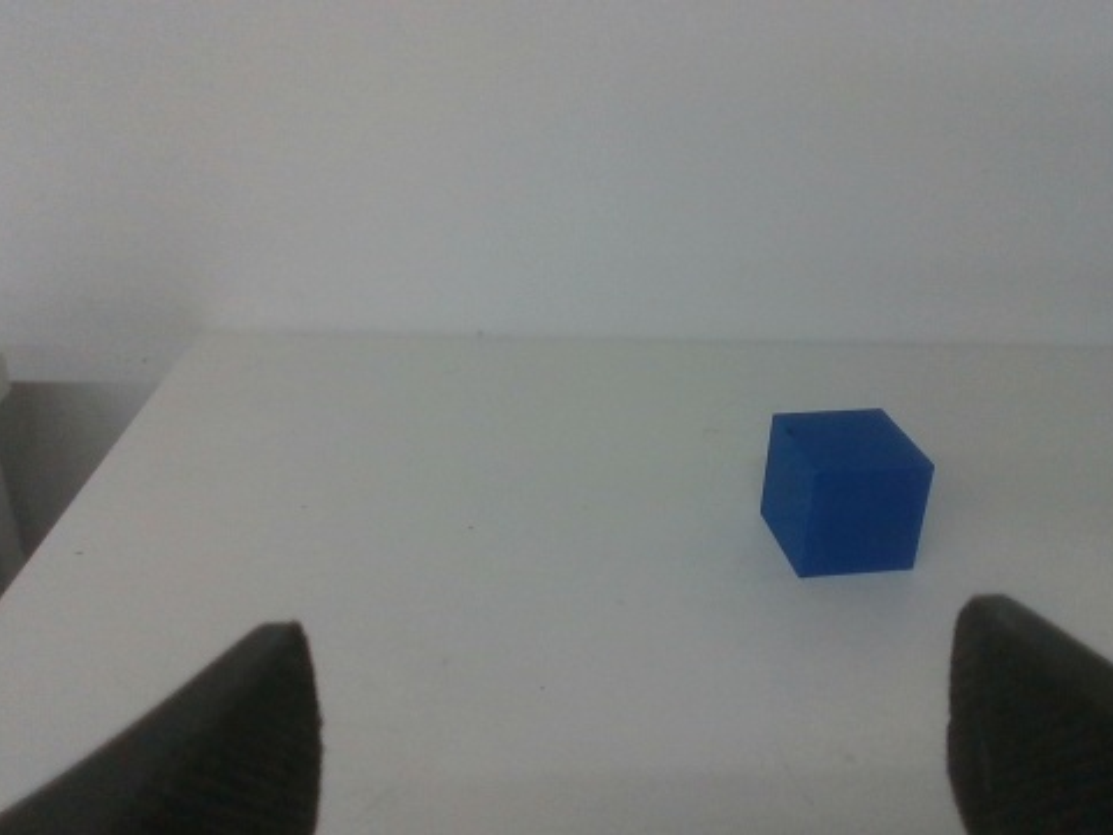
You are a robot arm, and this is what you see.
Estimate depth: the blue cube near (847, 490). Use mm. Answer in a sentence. It's about 422 mm away.
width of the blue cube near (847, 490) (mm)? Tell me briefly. Maybe 75 mm.
